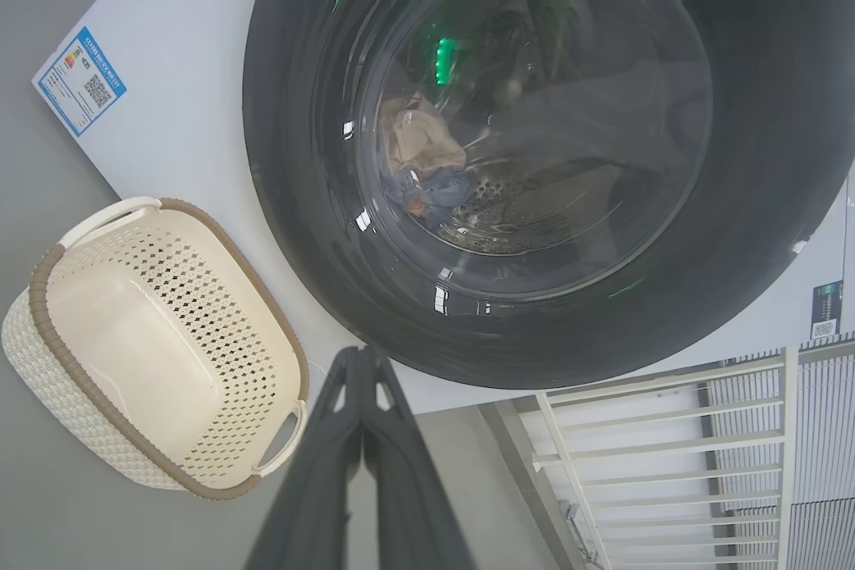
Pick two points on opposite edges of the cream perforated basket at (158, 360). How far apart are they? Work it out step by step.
Real span ≈ 23.0 cm
Edges: (70, 431), (259, 281)
Span in the image = √((259 − 70)² + (431 − 281)²) = 241 px
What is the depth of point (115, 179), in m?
0.460
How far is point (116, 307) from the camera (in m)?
0.462
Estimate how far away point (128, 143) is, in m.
0.427
